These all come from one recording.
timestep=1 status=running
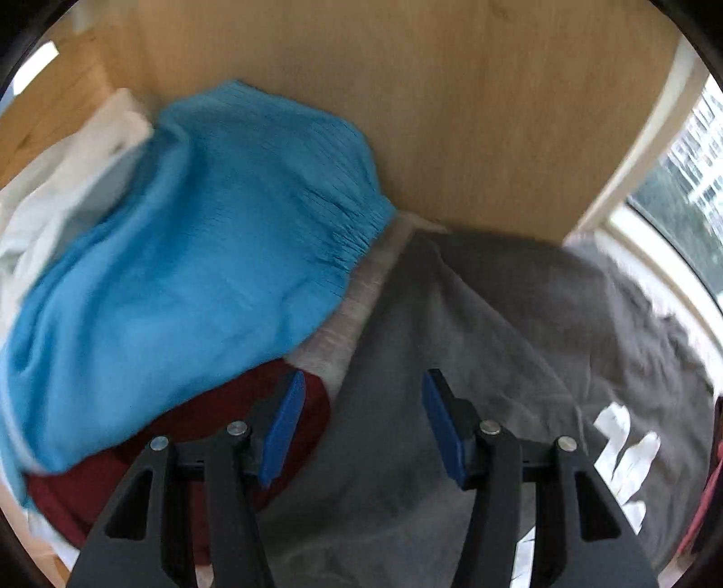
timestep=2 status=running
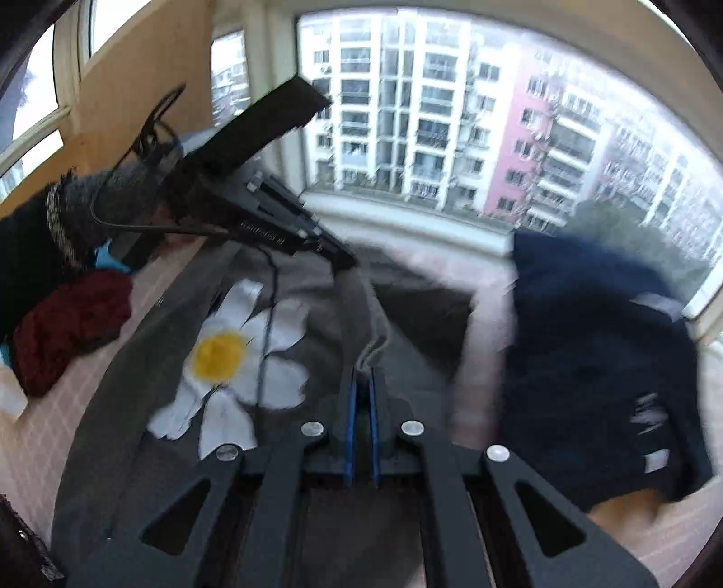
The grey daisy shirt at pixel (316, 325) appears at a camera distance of 24.6cm.
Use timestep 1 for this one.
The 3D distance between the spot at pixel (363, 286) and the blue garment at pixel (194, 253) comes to 9.5cm.
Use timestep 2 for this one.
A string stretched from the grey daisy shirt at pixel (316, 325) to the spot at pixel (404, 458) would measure 18.6cm.
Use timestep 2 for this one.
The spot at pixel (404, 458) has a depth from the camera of 6.9cm.
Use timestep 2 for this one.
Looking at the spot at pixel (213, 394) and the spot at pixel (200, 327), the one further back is the spot at pixel (200, 327).
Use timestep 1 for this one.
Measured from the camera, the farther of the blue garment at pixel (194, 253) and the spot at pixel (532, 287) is the spot at pixel (532, 287).
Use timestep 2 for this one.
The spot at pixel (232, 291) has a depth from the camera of 27.6cm.
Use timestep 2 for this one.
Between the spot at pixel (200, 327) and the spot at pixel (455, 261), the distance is 29.8cm.
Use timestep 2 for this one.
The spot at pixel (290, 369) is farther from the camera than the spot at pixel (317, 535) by 8.7cm.
